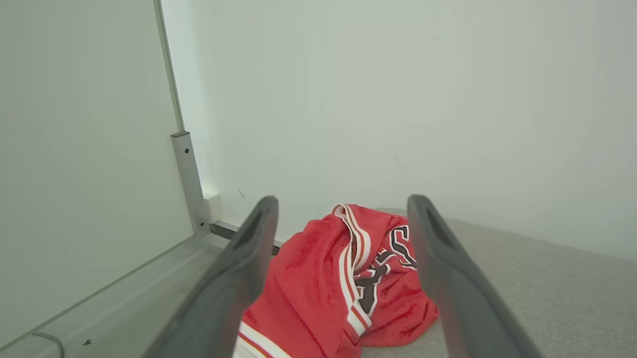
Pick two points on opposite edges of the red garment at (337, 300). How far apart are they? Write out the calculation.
Physical size ≈ 13.3 cm
Endpoints: (292, 237), (370, 345)
Apparent size = √((370 - 292)² + (345 - 237)²) = 133 px
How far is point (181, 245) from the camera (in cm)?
89.4
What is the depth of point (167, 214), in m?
0.821
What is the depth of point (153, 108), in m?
0.744
